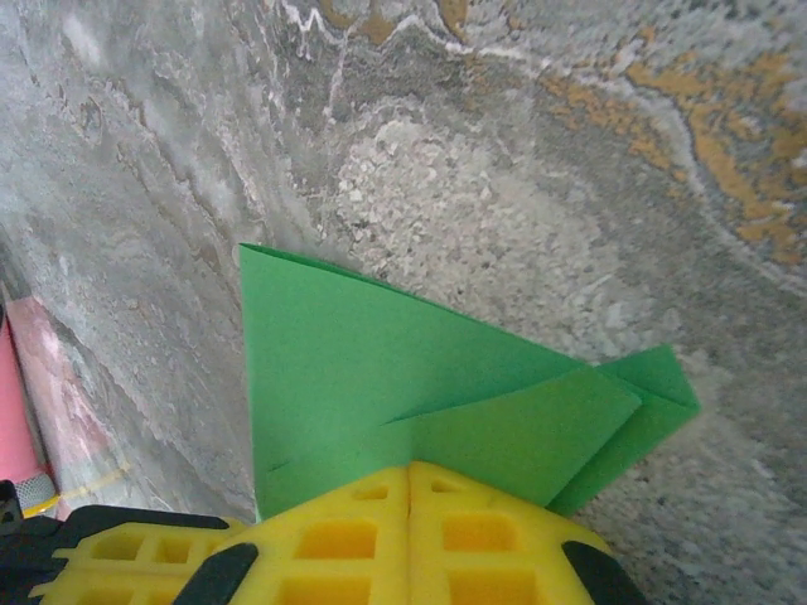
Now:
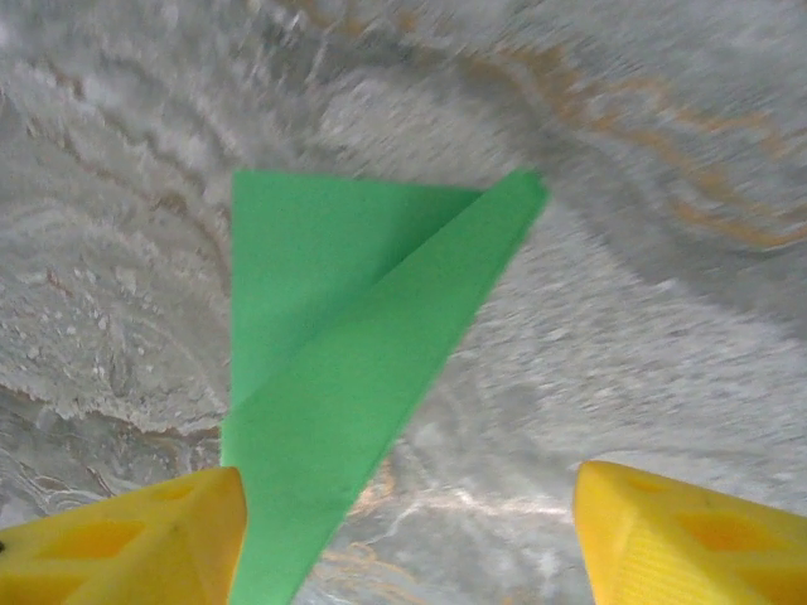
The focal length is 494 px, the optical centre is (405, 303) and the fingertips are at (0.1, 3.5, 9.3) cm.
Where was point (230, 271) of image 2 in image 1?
[246, 356]
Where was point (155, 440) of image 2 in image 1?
[209, 494]
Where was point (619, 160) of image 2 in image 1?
out of view
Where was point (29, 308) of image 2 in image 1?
[130, 328]
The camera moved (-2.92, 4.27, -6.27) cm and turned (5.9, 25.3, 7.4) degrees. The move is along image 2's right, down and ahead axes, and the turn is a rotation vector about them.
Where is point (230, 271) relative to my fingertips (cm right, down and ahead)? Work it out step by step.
Same point in image 1: (246, 356)
Lens distortion: small
Without the rotation = (246, 356) rotated by (-5.9, -25.3, -7.4) degrees = (-49, 478)
Parallax in x = -49 - 230 = -279 px
Pixels from centre = -49 - 405 = -454 px
Depth = (focal length × move right - pixels from centre × move ahead) / parallax = (494 × (-2.92) - (-454) × (-6.27)) / (-279) = (-1442.48 - 2846.58) / (-279) = -4289.06 / (-279) = 15.4 cm
Right of the camera = (x - centre x) × depth / focal length = (230 - 405) × 15.4 / 494 = -5.5 cm
Down from the camera = (y - centre y) × depth / focal length = (271 - 303) × 15.4 / 494 = -1.0 cm
From the fingertips = (right, down, depth) - fingertips = (-5.5, -1.0, 15.4) - (0.1, 3.5, 9.3) = (-5.6, -4.5, 6.1) cm
Would closing now pinch that exact spot? no
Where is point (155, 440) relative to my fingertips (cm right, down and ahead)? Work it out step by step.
Same point in image 1: (209, 494)
Lens distortion: small
Without the rotation = (209, 494) rotated by (-5.9, -25.3, -7.4) degrees = (-101, 690)
Parallax in x = -101 - 155 = -256 px
Pixels from centre = -101 - 405 = -506 px
Depth = (focal length × move right - pixels from centre × move ahead) / parallax = (494 × (-2.92) - (-506) × (-6.27)) / (-256) = (-1442.48 - 3172.62) / (-256) = -4615.1 / (-256) = 18.0 cm
Right of the camera = (x - centre x) × depth / focal length = (155 - 405) × 18.0 / 494 = -9.1 cm
Down from the camera = (y - centre y) × depth / focal length = (440 - 303) × 18.0 / 494 = 5.0 cm
From the fingertips = (right, down, depth) - fingertips = (-9.1, 5.0, 18.0) - (0.1, 3.5, 9.3) = (-9.2, 1.5, 8.7) cm
Would closing now pinch that exact spot? no
